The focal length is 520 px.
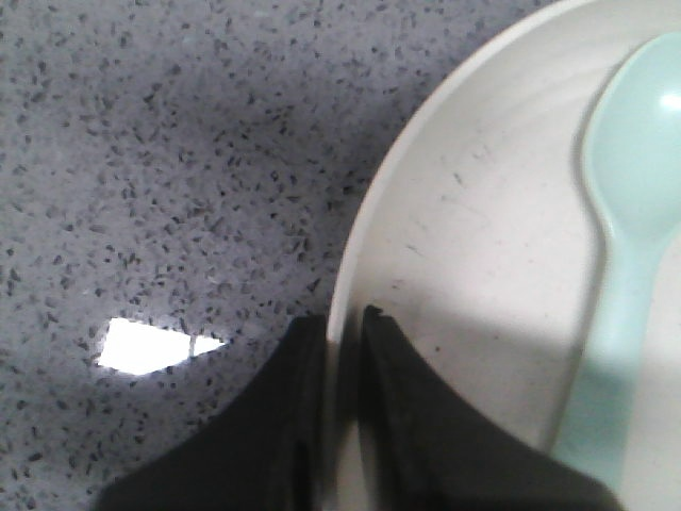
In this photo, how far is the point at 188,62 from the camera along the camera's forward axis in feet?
0.454

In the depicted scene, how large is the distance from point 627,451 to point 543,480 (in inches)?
3.92

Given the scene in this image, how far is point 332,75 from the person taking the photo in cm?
14.1

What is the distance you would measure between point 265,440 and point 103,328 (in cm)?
8.0

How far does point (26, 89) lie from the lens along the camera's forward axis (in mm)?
135

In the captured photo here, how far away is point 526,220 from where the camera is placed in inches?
5.58

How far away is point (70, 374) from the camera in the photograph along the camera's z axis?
0.131 metres

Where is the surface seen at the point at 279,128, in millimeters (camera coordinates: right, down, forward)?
(-17, -28, 139)

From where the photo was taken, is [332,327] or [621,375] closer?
[332,327]

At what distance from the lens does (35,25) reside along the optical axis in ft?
0.446

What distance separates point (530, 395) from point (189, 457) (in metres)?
0.104

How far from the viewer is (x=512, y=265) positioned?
0.464ft

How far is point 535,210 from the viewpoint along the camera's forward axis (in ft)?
0.466

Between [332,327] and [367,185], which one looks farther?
[367,185]

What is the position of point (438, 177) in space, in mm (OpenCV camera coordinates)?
(26, -14, 137)

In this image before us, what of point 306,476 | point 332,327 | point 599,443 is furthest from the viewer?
point 599,443

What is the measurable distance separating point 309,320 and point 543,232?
0.231 feet

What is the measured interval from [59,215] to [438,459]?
4.44 inches

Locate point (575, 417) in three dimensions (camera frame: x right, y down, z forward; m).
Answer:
(0.062, 0.049, 0.140)

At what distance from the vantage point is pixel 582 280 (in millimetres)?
143

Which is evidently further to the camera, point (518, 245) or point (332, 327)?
point (518, 245)

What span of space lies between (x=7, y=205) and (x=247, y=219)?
60 millimetres

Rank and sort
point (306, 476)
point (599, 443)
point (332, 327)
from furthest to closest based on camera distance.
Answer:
1. point (599, 443)
2. point (332, 327)
3. point (306, 476)
